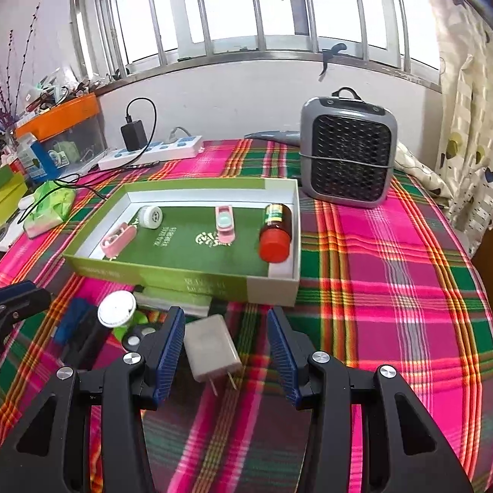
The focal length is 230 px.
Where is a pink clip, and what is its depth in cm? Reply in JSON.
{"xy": [114, 242], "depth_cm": 24.0}
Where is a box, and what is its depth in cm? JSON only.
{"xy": [247, 194], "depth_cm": 27.6}
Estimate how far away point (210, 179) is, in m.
0.274
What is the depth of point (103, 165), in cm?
47.5
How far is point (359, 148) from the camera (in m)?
0.202
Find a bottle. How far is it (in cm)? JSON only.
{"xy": [277, 231], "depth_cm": 19.8}
